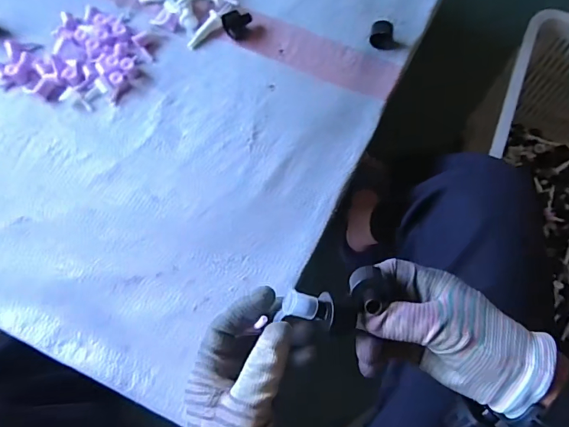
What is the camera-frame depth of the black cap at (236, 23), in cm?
54.5
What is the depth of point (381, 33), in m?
0.530
